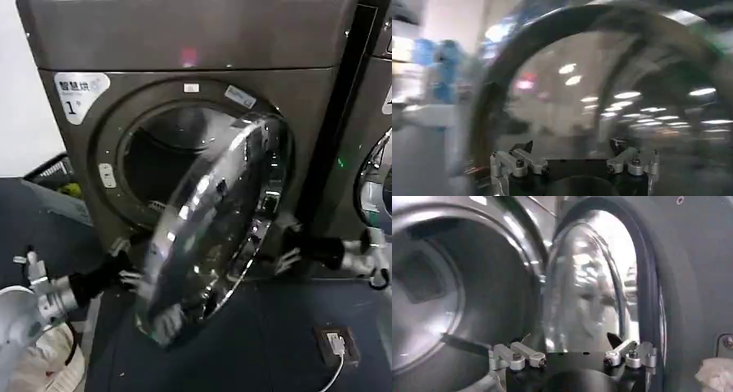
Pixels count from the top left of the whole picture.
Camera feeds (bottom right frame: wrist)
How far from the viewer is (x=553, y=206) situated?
63.6cm
